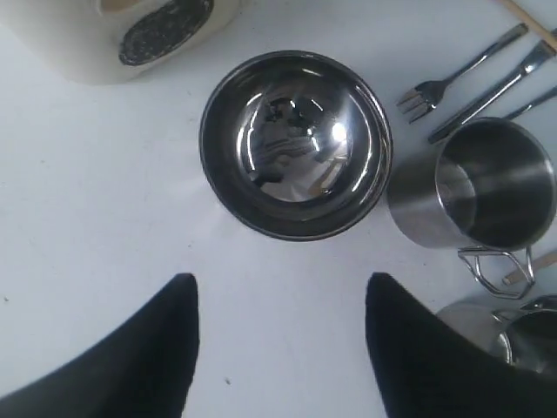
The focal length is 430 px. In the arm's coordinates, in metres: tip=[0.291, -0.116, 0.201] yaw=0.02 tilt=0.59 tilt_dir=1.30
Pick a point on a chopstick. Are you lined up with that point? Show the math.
Chopstick: pixel (542, 34)
Where the gripper would land: (230, 288)
Gap right in the picture ~ 0.266 m
Gap up in the picture ~ 0.218 m
Picture right, in the arm's axes = (cos(yaw), sin(yaw)) = (cos(0.02), sin(0.02)) = (1.000, 0.020)
Picture up, in the arm's axes = (-sin(yaw), cos(yaw)) = (-0.020, 1.000)
Move = gap right * picture right + gap up * picture up = 0.266 * (1.000, 0.020) + 0.218 * (-0.020, 1.000) = (0.262, 0.223) m
Target = tip + move = (0.291, -0.116) + (0.262, 0.223) = (0.553, 0.107) m
Length of the move = sqrt(0.262**2 + 0.223**2) = 0.344 m
Lined up (within 0.02 m)? 0.344 >= 0.02, so no
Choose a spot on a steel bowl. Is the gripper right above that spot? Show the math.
Steel bowl: pixel (297, 143)
Where the gripper would land: (230, 288)
Gap right in the picture ~ 0.038 m
Gap up in the picture ~ 0.093 m
Picture right, in the arm's axes = (cos(yaw), sin(yaw)) = (cos(0.02), sin(0.02)) = (1.000, 0.020)
Picture up, in the arm's axes = (-sin(yaw), cos(yaw)) = (-0.020, 1.000)
Move = gap right * picture right + gap up * picture up = 0.038 * (1.000, 0.020) + 0.093 * (-0.020, 1.000) = (0.036, 0.094) m
Target = tip + move = (0.291, -0.116) + (0.036, 0.094) = (0.327, -0.022) m
Length of the move = sqrt(0.036**2 + 0.094**2) = 0.101 m
Lined up (within 0.02 m)? 0.101 >= 0.02, so no
